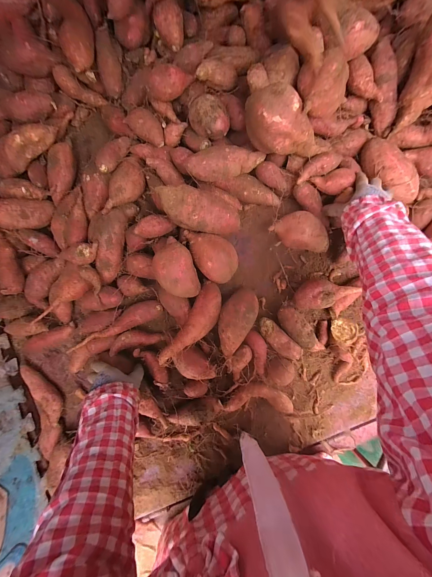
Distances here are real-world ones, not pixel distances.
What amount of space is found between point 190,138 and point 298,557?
64.3cm

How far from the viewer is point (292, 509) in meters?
0.21

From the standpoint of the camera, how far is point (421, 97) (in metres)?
0.47

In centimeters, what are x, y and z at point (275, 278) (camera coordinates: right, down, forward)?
(14.2, -2.3, 55.4)

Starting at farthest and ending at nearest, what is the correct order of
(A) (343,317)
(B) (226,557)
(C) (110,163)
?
(A) (343,317) > (C) (110,163) > (B) (226,557)

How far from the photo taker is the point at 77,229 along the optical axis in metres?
0.51

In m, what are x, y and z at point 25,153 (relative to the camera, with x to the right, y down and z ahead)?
(-0.409, -0.290, 0.505)

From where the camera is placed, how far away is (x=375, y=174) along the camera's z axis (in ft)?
1.67

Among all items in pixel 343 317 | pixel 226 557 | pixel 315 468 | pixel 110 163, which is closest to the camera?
pixel 226 557

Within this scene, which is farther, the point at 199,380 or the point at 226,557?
the point at 199,380

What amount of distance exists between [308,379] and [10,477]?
0.65 m

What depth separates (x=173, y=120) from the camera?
0.51 metres

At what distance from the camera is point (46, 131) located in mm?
520

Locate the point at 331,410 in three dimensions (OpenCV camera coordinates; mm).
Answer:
(269, 285, 546)

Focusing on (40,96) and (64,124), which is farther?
(64,124)

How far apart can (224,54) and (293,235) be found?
42.3 centimetres

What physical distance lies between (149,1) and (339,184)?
53.9 cm

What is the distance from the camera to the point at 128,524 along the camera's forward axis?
0.29m

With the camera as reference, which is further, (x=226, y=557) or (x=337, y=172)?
(x=337, y=172)

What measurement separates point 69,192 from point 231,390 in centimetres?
60.1

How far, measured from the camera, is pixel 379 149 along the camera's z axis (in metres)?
0.49

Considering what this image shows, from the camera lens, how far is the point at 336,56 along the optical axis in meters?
0.40

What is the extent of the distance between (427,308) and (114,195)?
22.36 inches
